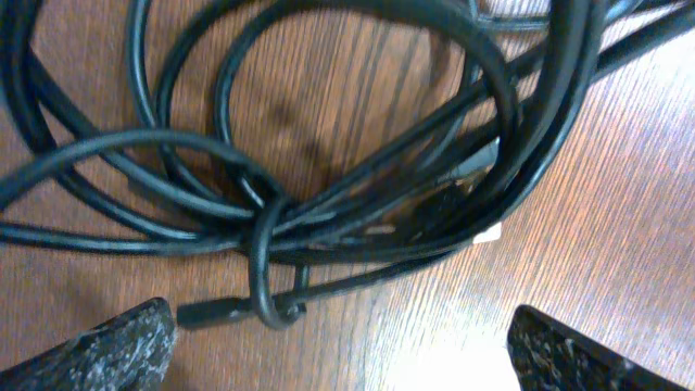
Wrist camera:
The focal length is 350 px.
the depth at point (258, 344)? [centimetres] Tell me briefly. The depth is 15.3 cm.
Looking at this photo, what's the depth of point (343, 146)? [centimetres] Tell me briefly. Roughly 13.6 cm.
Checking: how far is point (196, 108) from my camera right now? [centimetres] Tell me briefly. 12.9 cm, roughly.
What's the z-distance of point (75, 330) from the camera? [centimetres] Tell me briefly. Depth: 14.5 cm.
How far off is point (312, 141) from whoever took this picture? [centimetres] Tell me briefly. 13.5 cm, roughly.
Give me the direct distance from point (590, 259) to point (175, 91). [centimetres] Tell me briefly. It's about 18.6 cm.
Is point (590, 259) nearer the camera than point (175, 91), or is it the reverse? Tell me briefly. Point (175, 91) is nearer.
